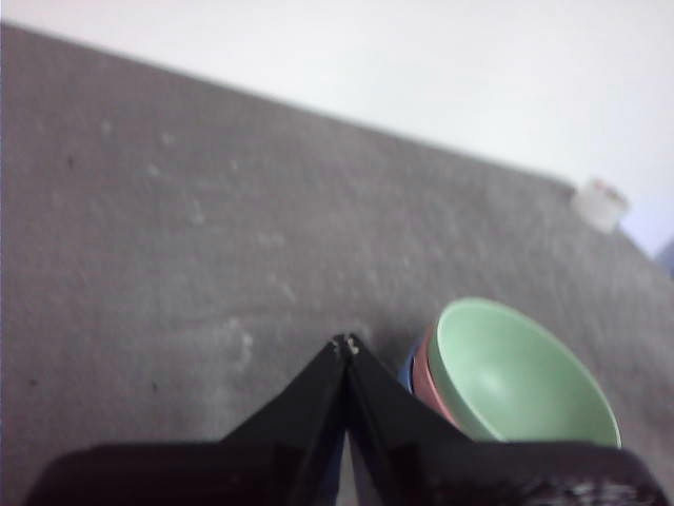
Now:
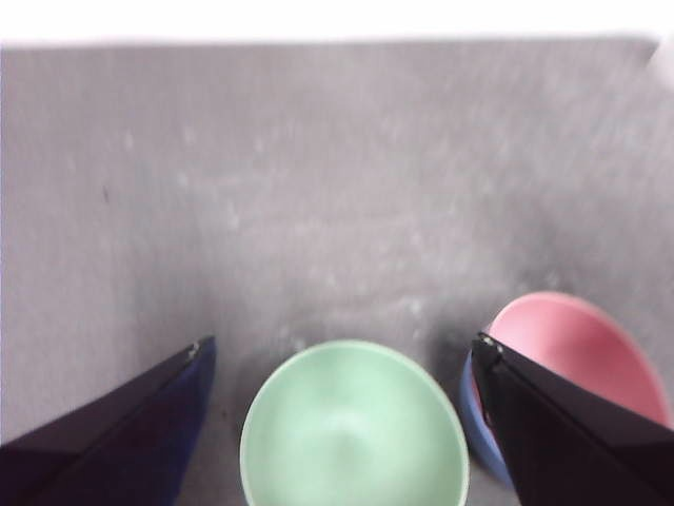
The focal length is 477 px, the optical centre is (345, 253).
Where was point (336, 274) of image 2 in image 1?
[293, 286]
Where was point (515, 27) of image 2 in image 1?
[466, 146]
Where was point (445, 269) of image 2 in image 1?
[397, 308]
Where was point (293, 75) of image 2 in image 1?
[274, 124]
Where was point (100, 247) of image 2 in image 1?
[52, 202]
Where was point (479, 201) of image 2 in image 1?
[430, 262]
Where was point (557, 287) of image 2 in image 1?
hidden
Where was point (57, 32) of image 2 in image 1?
[57, 24]
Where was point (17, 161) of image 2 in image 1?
out of view
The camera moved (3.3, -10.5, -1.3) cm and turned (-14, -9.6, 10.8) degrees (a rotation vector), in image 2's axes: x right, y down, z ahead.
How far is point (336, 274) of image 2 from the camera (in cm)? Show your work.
Match in image 1: (293, 286)
Lens distortion: small
Corrected for the turn = (293, 286) rotated by (14, 9.6, -10.8) degrees = (369, 171)
Disparity in y = 171 − 274 = -103 px
Pixels from centre = 171 − 253 = -82 px
Depth = (focal length × move down − pixels from centre × move ahead) / disparity = (477 × (-10.5) − (-82) × (-1.3)) / (-103) = (-5008.5 − 106.6) / (-103) = -5115.1 / (-103) = 49.7 cm
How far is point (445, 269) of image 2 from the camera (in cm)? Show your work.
Match in image 1: (397, 308)
Lens distortion: small
Corrected for the turn = (397, 308) rotated by (14, 9.6, -10.8) degrees = (479, 172)
Disparity in y = 172 − 269 = -97 px
Pixels from centre = 172 − 253 = -81 px
Depth = (focal length × move down − pixels from centre × move ahead) / disparity = (477 × (-10.5) − (-81) × (-1.3)) / (-97) = (-5008.5 − 105.3) / (-97) = -5113.8 / (-97) = 52.7 cm
